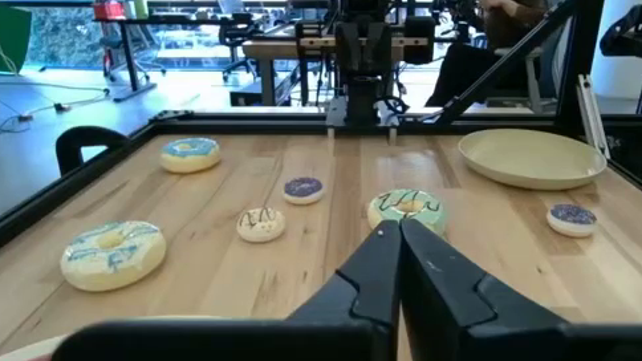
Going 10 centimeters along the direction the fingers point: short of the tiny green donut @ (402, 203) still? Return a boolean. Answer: True
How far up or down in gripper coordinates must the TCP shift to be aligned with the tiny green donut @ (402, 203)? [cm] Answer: down by 13.9
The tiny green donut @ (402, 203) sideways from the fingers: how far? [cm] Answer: right by 3.1
